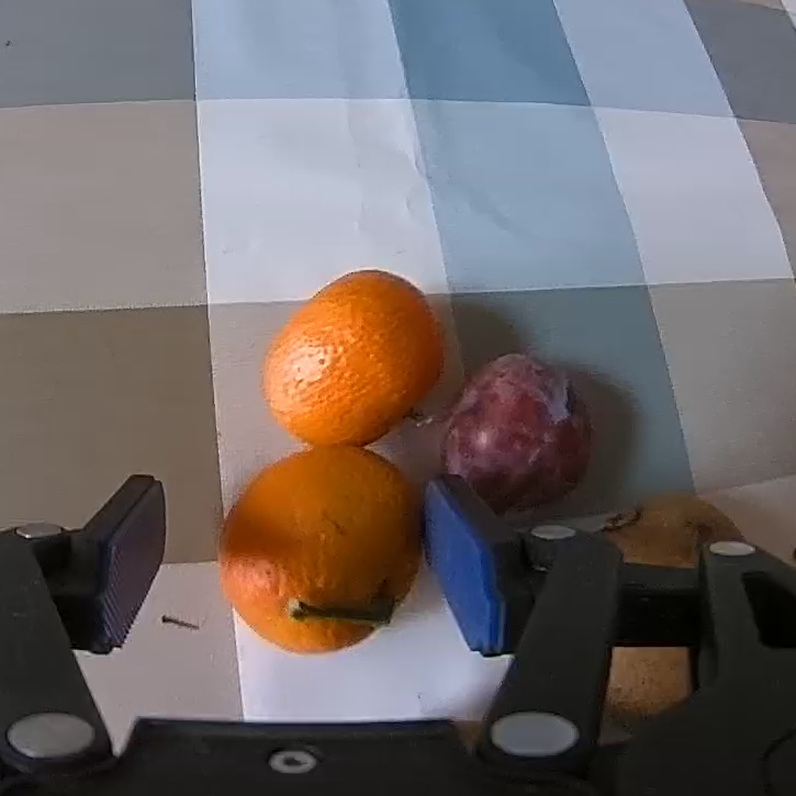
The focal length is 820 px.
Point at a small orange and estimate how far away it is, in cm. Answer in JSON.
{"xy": [317, 556], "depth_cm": 14.8}
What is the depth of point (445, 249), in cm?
22.1
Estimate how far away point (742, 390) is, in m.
0.218
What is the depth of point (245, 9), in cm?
24.7
